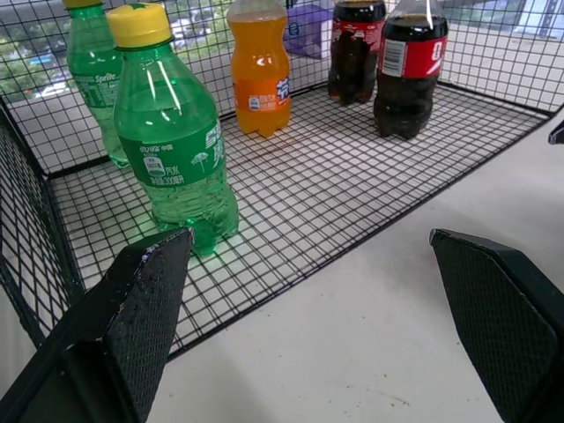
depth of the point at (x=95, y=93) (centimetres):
29.5
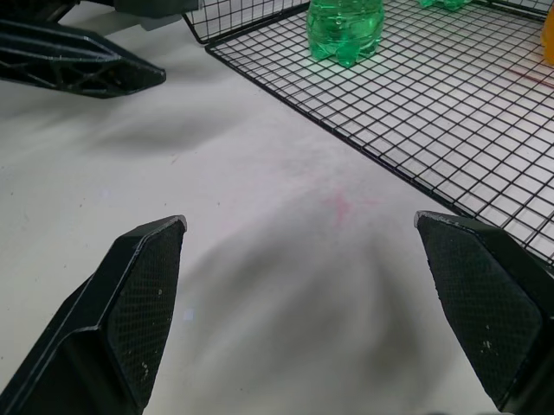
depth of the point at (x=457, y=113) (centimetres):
23.0
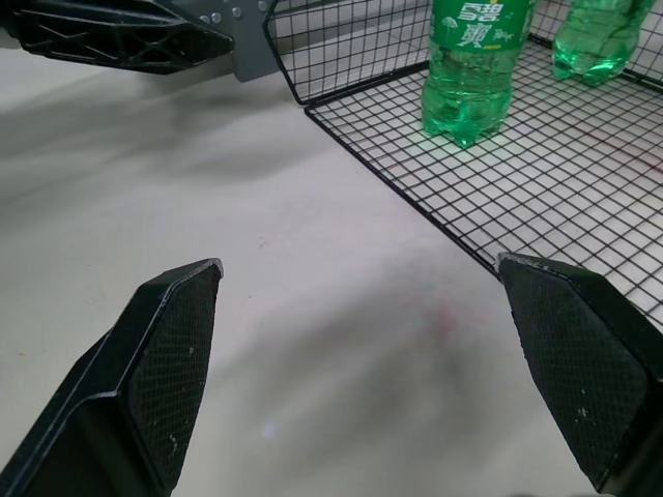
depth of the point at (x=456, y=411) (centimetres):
16.4
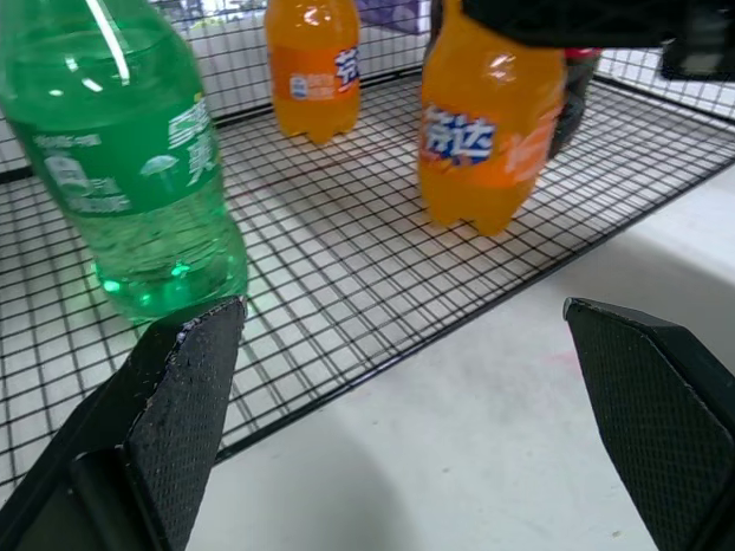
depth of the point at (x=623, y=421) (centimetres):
8.1
